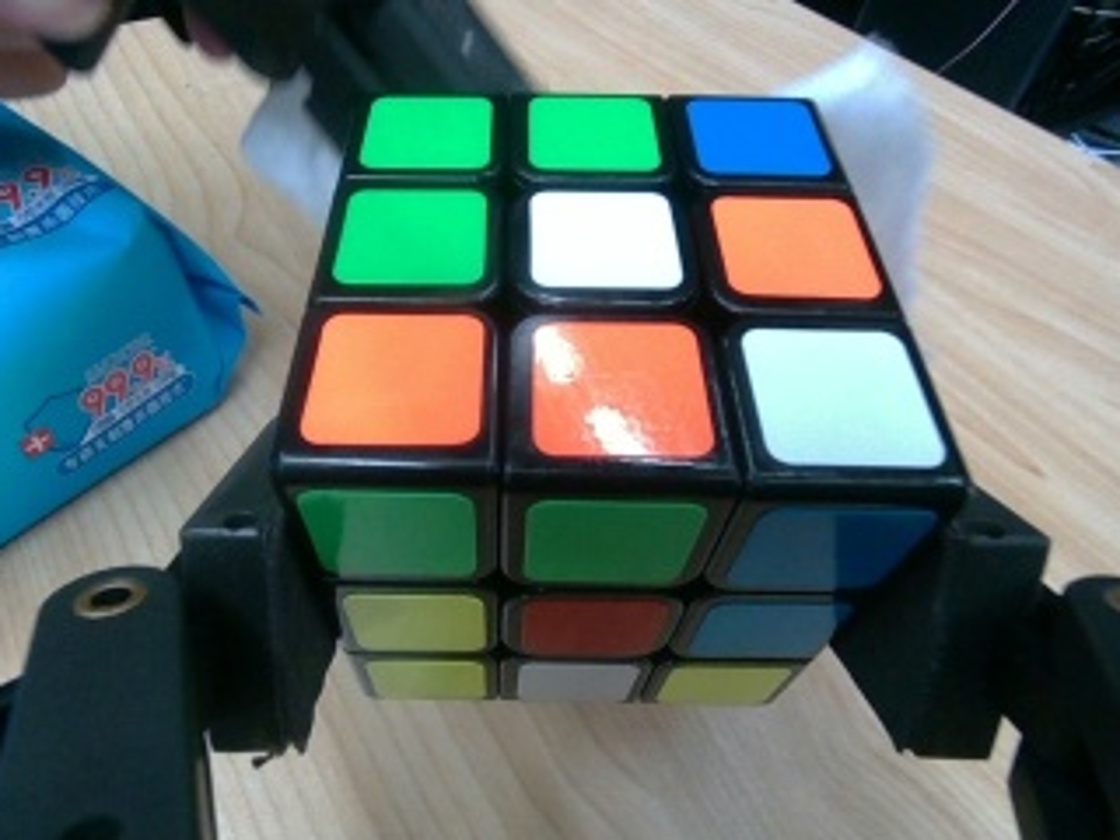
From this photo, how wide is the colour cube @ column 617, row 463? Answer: I'd put it at 5.0 centimetres.
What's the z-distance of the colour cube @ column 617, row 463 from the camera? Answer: Depth: 5.4 centimetres.
